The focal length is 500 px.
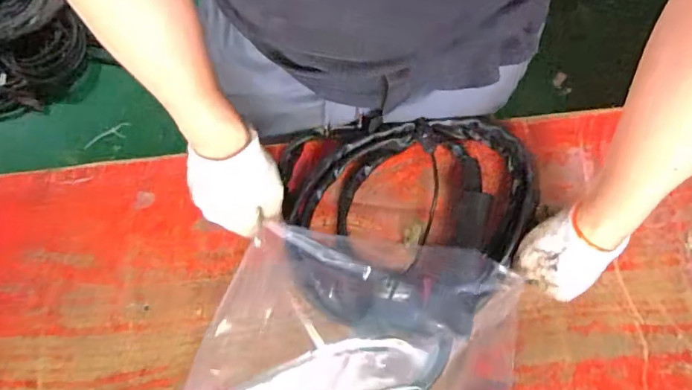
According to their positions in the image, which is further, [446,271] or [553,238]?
[446,271]

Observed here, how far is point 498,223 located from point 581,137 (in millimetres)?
164

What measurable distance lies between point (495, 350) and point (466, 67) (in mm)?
298

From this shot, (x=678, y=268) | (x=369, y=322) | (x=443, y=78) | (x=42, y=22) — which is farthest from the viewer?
(x=42, y=22)

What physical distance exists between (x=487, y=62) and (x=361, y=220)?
0.24 m

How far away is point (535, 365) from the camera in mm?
542

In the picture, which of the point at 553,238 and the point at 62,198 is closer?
the point at 553,238

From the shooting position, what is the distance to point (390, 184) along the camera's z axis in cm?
59.6

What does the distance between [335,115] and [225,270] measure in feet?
0.72

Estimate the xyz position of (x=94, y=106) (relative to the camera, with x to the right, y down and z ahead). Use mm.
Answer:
(-726, -254, 1430)

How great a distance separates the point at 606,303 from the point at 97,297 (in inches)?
22.75

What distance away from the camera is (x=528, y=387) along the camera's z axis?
535mm

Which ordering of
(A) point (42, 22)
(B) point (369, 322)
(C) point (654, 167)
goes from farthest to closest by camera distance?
(A) point (42, 22)
(B) point (369, 322)
(C) point (654, 167)

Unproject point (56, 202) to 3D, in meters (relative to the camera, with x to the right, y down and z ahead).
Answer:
(-0.348, 0.009, 0.597)

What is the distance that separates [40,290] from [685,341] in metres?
0.73

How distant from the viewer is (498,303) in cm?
52.5

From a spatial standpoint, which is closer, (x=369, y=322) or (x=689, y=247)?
(x=369, y=322)

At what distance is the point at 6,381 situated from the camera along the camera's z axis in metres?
0.55

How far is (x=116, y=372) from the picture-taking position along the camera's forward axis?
55.3 centimetres

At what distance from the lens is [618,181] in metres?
0.41

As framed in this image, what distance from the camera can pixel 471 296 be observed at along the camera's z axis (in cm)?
51.9

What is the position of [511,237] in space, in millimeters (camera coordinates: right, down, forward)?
(176, 46, 528)

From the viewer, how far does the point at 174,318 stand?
56.2 cm
